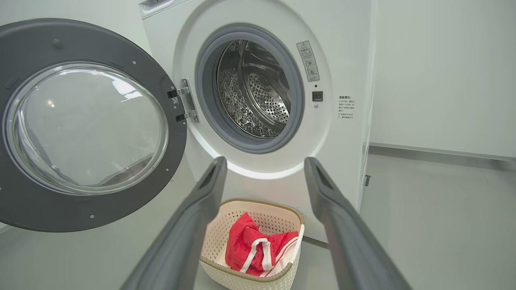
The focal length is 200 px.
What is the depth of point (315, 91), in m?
0.428
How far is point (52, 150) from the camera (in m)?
0.364
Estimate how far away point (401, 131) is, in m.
0.942
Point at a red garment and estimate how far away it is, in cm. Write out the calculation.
Position in the image: (255, 250)
Edge pixels: (229, 236), (280, 256)
Size in pixels = sqrt((280 - 229)^2 + (256 - 236)^2) = 55 px
Actual size ≈ 15.5 cm
Depth = focal length * actual size / size in pixels = 200 * 15.5 / 55 = 56.4 cm
